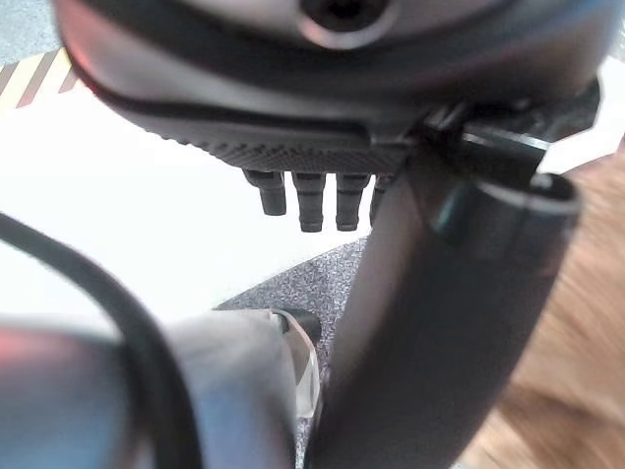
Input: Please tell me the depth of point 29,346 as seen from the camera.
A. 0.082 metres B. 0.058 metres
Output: A
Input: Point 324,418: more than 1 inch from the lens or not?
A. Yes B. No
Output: A
